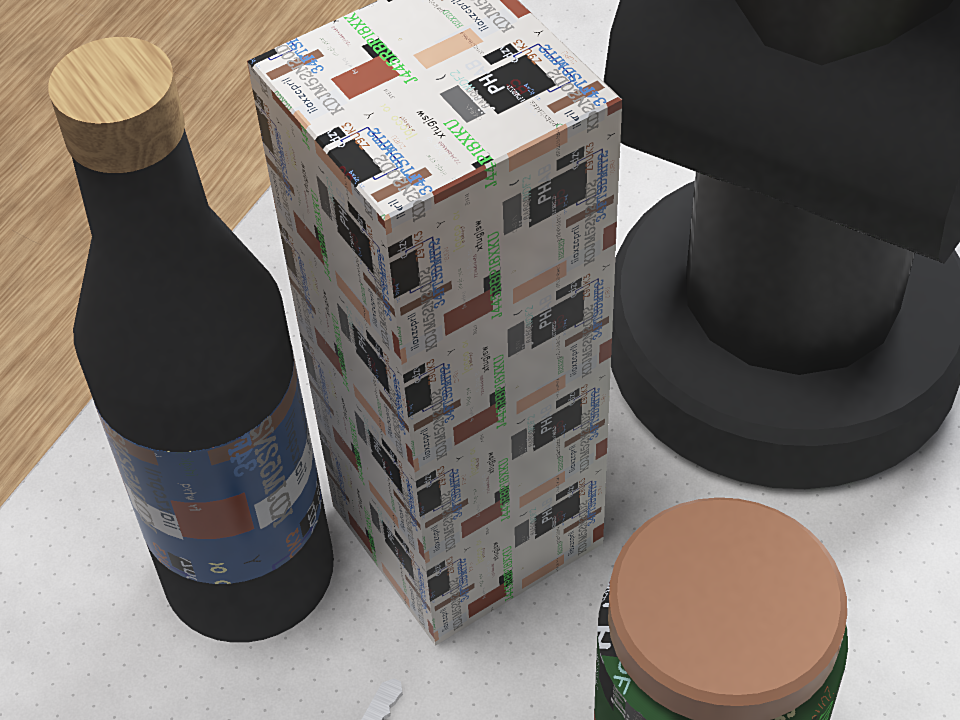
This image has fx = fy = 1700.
Prompt: Report the point-to-point distance between the box seen at (451,287) and the bottle seen at (188,359).
Response: 3.0 inches

Prompt: I want to know how far the spot at (259,439) is from the jar seen at (721,619).
Response: 5.8 inches

Prompt: Work out how far the box seen at (451,287) is from the camera's viewpoint.
Response: 17.2 inches

Prompt: how much deeper in the frame is the spot at (928,421) than the jar seen at (721,619)
Response: 6.6 inches

Prompt: How far is the spot at (705,709) located from the spot at (928,421)?
Response: 8.4 inches

